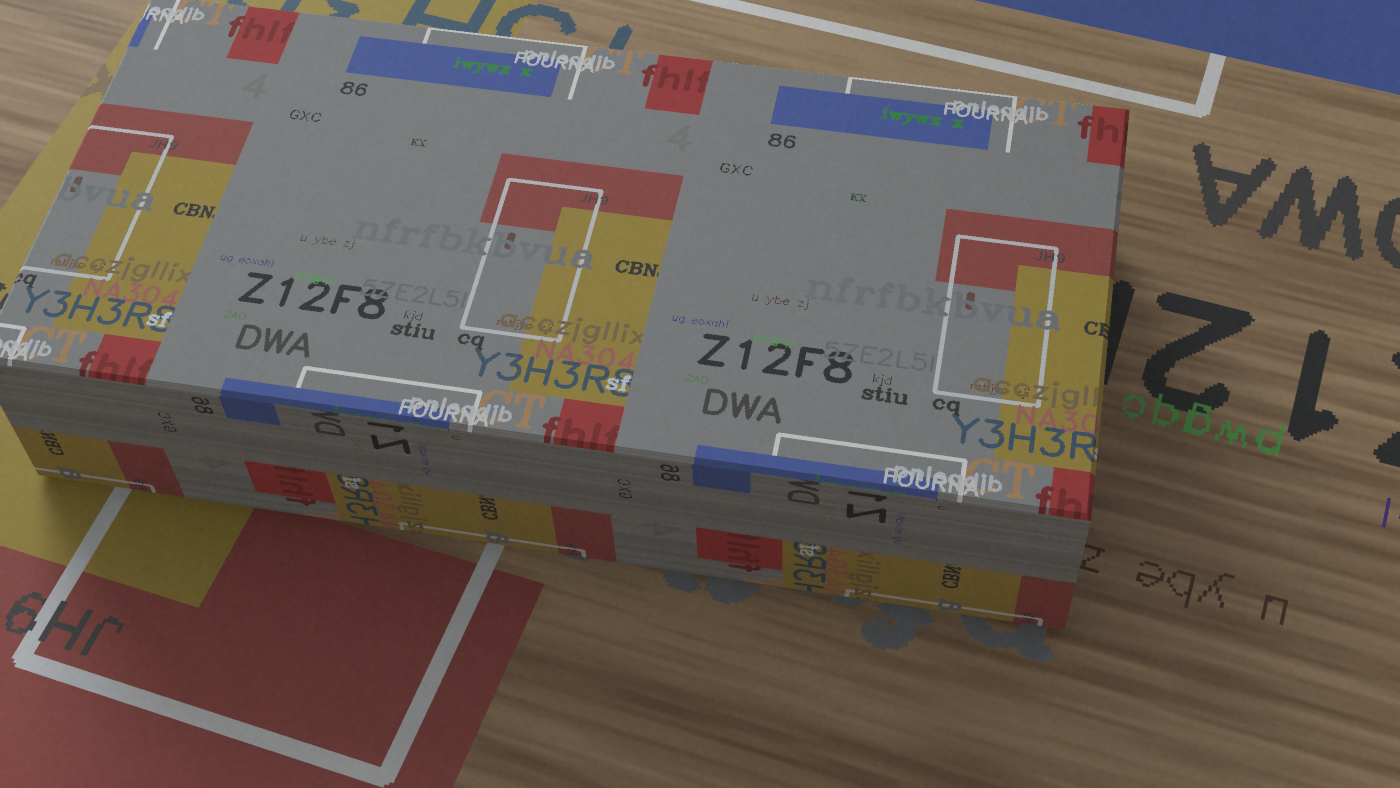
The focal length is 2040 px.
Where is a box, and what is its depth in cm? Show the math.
Location: (584, 304)
Opposite edges: (33, 244), (1104, 370)
Span in pixels = sqrt((1104 - 33)^2 + (370 - 244)^2) = 1078 px
Actual span ≈ 17.7 cm
Depth = focal length * actual span / span in pixels = 2040 * 17.7 / 1078 = 33.5 cm
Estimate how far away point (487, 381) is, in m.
0.322
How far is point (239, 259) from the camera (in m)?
0.338
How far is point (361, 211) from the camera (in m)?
0.343
